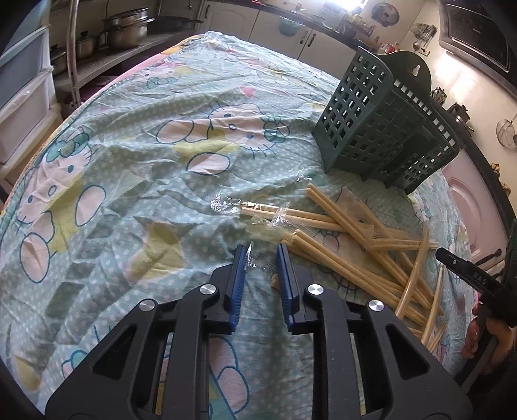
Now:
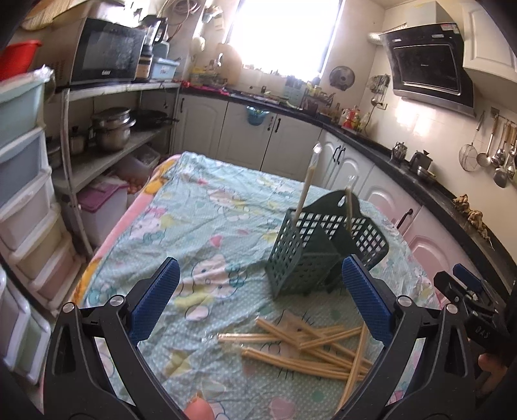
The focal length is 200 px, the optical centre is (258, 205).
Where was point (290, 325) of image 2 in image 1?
[350, 211]
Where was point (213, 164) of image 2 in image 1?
[244, 43]
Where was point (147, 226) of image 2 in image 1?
[156, 73]
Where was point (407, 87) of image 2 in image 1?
[454, 43]
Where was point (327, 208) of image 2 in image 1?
[401, 71]
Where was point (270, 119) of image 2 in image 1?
[304, 33]
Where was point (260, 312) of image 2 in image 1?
[312, 179]
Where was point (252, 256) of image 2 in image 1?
[296, 115]
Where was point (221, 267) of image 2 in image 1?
[253, 116]
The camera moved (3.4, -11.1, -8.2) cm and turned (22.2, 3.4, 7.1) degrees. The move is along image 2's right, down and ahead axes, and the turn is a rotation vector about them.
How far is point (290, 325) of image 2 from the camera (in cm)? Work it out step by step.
Same point in image 1: (350, 211)
Lens distortion: too large to triangulate
Estimated depth ≈ 24.5 cm
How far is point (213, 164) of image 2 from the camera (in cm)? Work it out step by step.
Same point in image 1: (244, 43)
Lens distortion: too large to triangulate
Estimated depth ≈ 60.1 cm
